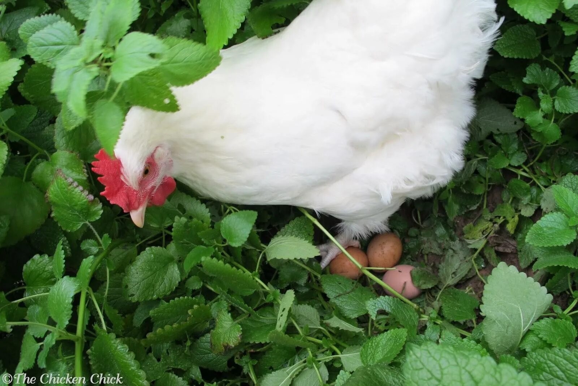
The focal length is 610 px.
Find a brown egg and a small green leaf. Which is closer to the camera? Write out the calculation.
Brown egg: at (401, 281), depth ≈ 86.6 cm
Small green leaf: at (237, 226), depth ≈ 74.7 cm
Compare the depths: 74.7 < 86.6
Closer to the camera: small green leaf
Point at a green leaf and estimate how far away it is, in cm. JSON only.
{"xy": [511, 307], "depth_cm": 68.2}
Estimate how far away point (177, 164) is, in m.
0.756
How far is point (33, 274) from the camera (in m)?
0.737
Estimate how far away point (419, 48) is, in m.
0.683
